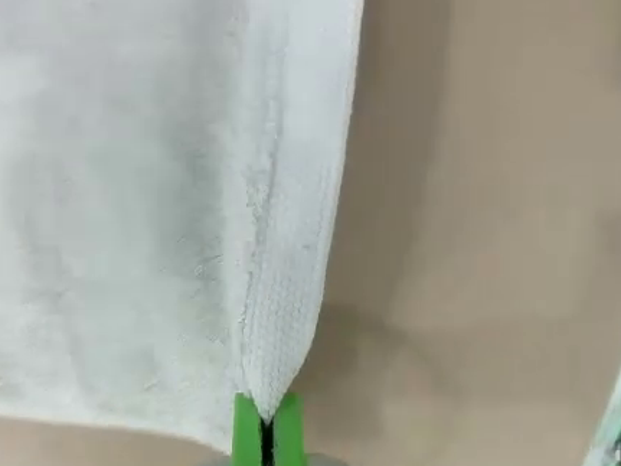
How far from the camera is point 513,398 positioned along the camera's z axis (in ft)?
0.604

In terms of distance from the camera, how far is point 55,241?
167 mm

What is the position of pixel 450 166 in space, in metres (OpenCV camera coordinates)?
(0.044, -0.021, 0.161)

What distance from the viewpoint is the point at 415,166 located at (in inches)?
6.34

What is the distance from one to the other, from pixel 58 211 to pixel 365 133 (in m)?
0.105

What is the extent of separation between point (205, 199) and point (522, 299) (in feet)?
0.372

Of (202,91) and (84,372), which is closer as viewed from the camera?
(202,91)

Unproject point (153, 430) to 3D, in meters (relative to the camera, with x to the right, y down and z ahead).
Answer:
(-0.061, 0.077, 0.189)

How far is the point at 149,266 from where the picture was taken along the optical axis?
0.170 m

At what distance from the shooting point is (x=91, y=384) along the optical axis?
183mm

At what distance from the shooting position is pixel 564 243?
16.7cm

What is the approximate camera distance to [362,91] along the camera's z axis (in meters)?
0.154

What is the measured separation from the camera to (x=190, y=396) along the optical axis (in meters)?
0.184

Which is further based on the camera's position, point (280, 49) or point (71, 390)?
point (71, 390)

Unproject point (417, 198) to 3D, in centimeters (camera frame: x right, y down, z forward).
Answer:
(3.4, -1.1, 16.4)

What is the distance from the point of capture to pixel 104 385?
0.183 m

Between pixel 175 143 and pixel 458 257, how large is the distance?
0.099 metres

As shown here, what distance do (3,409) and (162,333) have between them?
87 millimetres

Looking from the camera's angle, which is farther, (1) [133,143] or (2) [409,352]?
(2) [409,352]

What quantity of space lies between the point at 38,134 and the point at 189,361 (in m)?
0.096

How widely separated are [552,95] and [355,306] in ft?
0.316
